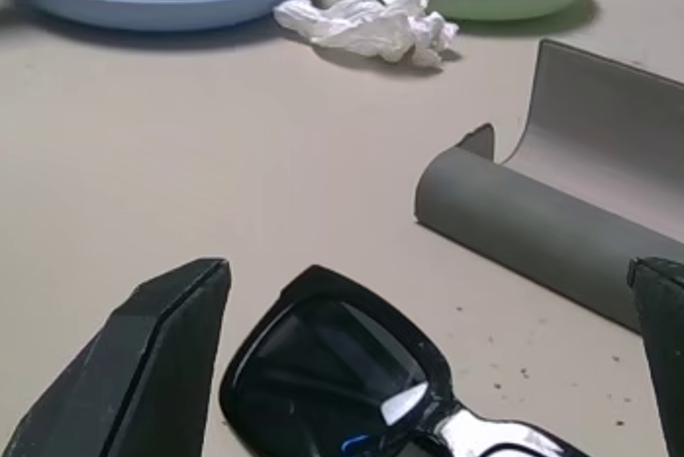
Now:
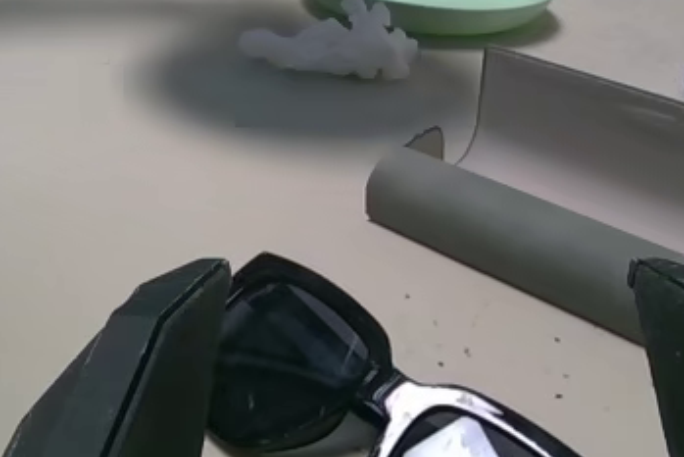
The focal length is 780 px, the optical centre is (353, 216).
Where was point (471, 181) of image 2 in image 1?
[526, 186]
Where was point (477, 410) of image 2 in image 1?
[543, 450]
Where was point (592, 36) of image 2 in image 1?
[637, 18]
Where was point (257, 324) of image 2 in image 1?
[310, 343]
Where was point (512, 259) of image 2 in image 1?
[569, 271]
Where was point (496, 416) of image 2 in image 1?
[562, 456]
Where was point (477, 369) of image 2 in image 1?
[535, 394]
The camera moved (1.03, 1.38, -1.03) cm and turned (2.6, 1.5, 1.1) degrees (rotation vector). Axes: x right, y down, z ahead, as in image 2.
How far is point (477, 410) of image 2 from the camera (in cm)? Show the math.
In image 1: (543, 450)
Lens distortion: small
Corrected for the turn = (543, 450) rotated by (-2.6, -1.5, -1.1) degrees = (529, 484)
Shift in y = 484 − 410 = 74 px
Pixels from centre = 484 − 216 = 268 px
Depth = (focal length × move down − pixels from centre × move ahead) / shift = (780 × 1.38 − 268 × (-1.03)) / 74 = (1076.4 − (-276.04)) / 74 = 1352.44 / 74 = 18.3 cm
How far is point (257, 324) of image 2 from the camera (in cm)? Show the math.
In image 1: (310, 343)
Lens distortion: small
Corrected for the turn = (310, 343) rotated by (-2.6, -1.5, -1.1) degrees = (292, 381)
Shift in y = 381 − 324 = 57 px
Pixels from centre = 381 − 216 = 165 px
Depth = (focal length × move down − pixels from centre × move ahead) / shift = (780 × 1.38 − 165 × (-1.03)) / 57 = (1076.4 − (-169.95)) / 57 = 1246.35 / 57 = 21.9 cm
